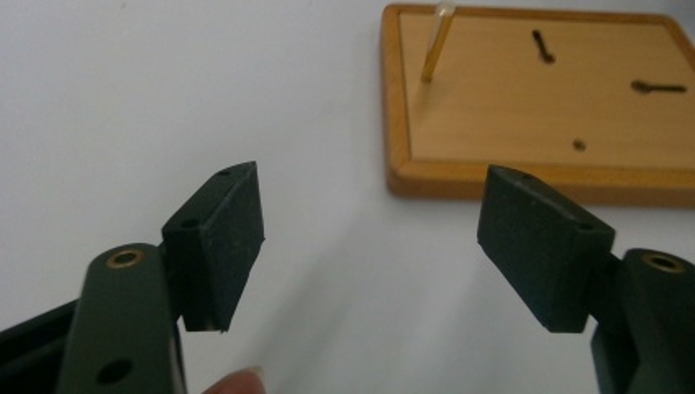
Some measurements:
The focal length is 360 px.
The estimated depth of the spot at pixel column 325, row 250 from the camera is 0.155m.
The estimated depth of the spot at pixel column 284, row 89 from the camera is 0.199m.
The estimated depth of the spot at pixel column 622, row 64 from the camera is 0.186m.
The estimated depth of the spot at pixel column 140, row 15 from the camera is 0.226m.
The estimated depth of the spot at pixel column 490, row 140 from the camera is 0.159m.
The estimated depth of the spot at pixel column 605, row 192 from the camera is 0.153m.
